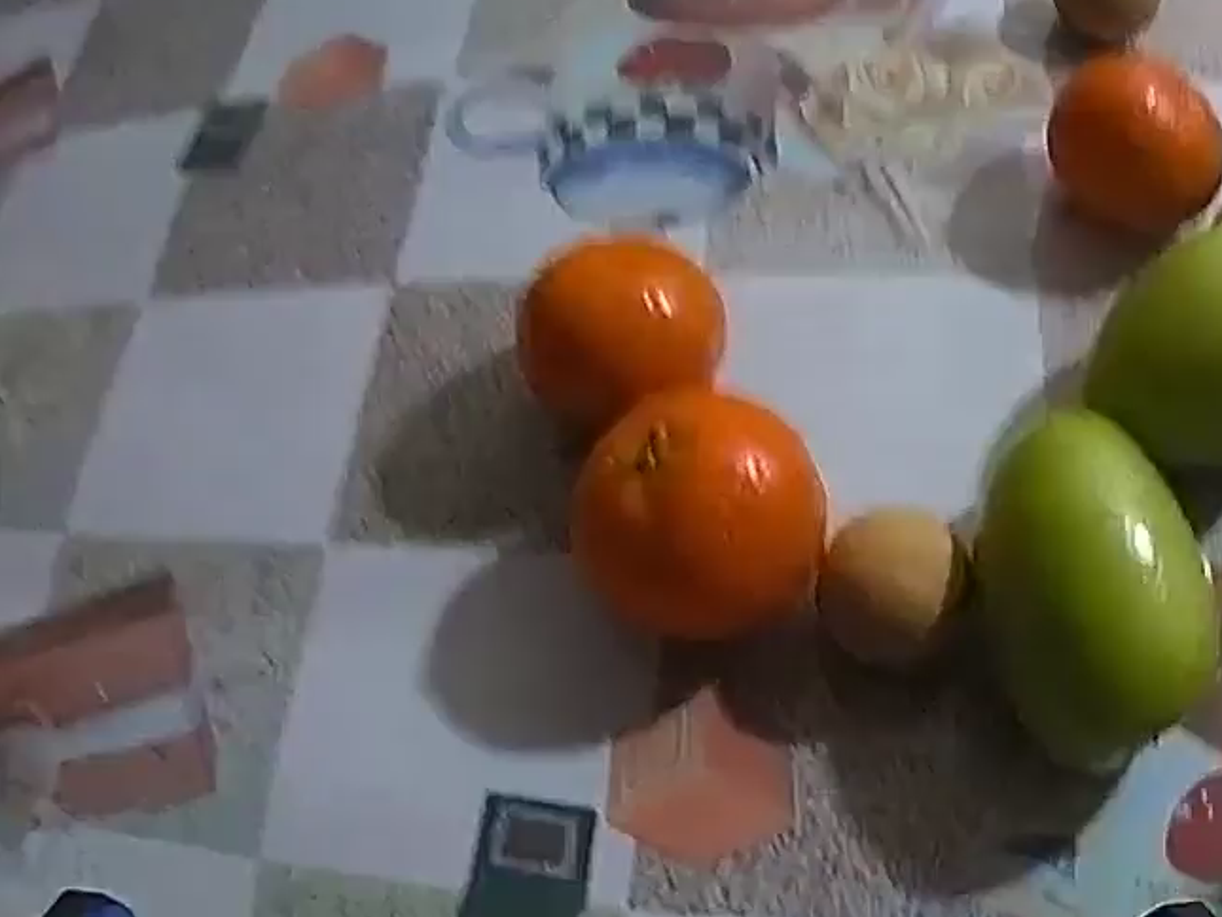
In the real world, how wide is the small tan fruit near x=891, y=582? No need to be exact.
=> 1 inch.
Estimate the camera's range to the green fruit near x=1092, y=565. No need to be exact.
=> 6 inches.
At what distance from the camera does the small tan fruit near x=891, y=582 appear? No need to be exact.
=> 7 inches.
